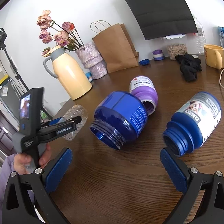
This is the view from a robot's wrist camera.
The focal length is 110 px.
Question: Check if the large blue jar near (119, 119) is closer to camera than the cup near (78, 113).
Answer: Yep.

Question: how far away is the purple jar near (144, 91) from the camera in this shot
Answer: Approximately 19.8cm.

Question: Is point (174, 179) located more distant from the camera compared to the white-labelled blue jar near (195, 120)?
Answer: Nope.

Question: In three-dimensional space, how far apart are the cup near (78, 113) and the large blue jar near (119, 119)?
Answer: Around 16.3cm, point to point.

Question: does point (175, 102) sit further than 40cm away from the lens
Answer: Nope.

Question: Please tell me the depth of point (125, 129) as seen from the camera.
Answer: Roughly 15.0cm from the viewpoint.

